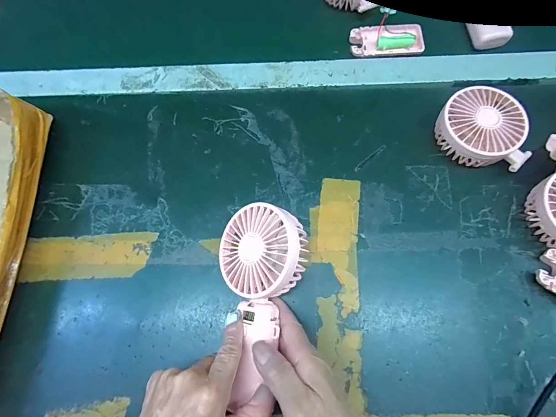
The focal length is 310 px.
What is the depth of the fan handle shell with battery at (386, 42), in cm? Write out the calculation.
Endpoints: (349, 43), (423, 39)
Real span ≈ 9.9 cm
Span in pixels = √((423 - 349)² + (43 - 39)²) = 74 px
Distance = focal length × real span / span in pixels = 310 × 9.9 / 74 = 41.5 cm
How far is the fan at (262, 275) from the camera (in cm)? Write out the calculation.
Endpoints: (253, 202), (252, 397)
Real span ≈ 17.3 cm
Span in pixels = √((253 - 252)² + (397 - 202)²) = 195 px
Distance = focal length × real span / span in pixels = 310 × 17.3 / 195 = 27.5 cm
